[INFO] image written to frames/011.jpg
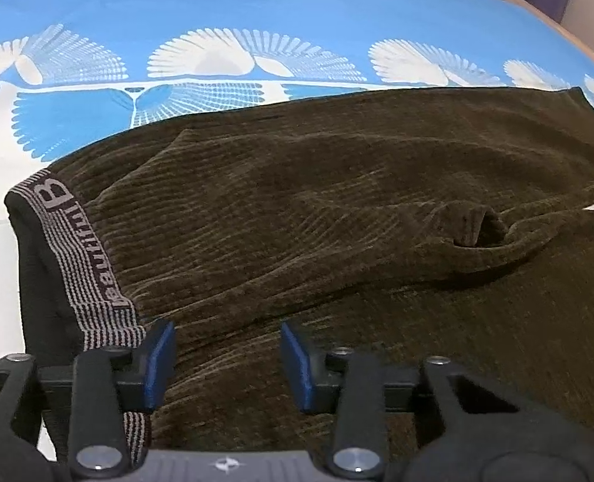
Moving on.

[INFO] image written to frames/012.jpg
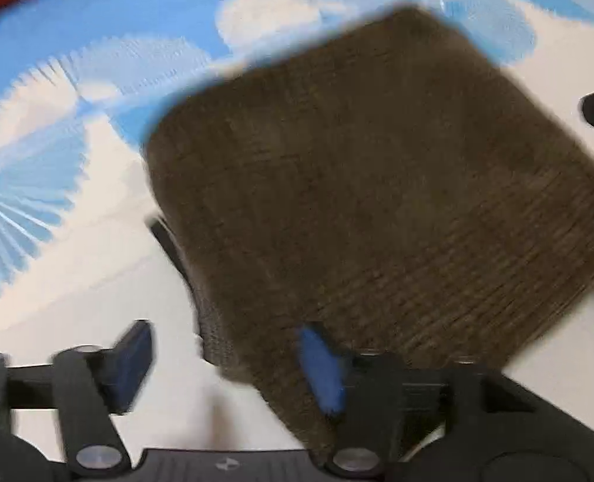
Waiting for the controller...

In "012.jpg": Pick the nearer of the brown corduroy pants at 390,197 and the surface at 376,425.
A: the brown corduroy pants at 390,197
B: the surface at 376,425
B
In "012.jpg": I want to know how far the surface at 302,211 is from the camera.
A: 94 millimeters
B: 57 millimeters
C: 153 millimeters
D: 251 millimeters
D
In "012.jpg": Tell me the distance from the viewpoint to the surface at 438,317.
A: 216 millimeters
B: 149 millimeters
A
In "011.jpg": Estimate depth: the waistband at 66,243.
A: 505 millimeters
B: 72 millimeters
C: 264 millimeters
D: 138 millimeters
C
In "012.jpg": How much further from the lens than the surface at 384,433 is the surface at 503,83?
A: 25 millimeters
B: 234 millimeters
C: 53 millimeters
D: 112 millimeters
B
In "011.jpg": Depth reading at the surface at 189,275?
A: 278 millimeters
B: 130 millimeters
A
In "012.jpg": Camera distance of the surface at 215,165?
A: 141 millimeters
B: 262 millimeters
B
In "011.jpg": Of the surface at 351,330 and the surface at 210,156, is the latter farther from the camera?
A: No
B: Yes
B
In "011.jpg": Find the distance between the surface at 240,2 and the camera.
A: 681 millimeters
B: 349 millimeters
A
